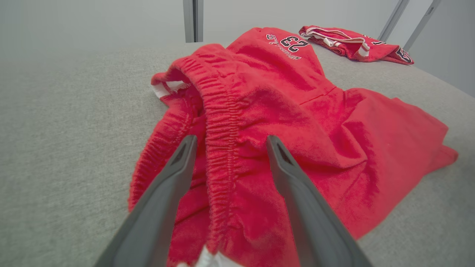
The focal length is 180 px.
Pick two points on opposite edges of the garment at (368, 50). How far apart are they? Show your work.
Actual size ~ 26.8 cm
Endpoints: (300, 29), (412, 64)
Size in pixels = sqrt((412 - 300)**2 + (64 - 29)**2) = 117 px
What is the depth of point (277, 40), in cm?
28.5
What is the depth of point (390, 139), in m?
0.177
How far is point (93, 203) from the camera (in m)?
0.119
